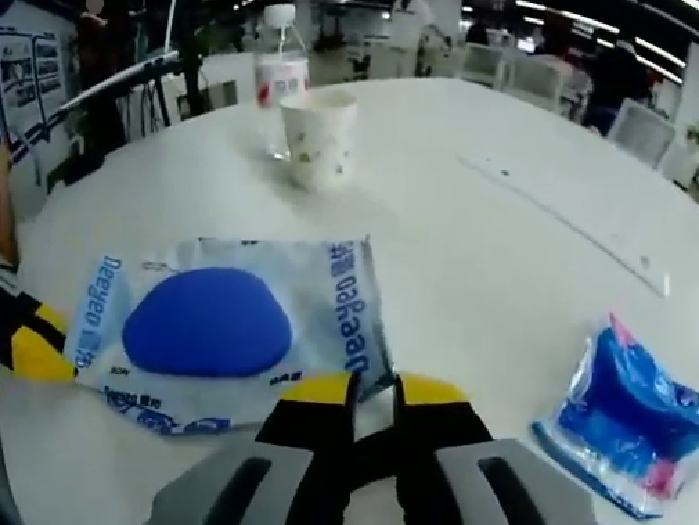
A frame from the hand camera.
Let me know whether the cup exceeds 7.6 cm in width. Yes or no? No.
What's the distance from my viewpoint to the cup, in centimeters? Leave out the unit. 21.0
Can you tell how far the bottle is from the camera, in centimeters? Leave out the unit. 24.4
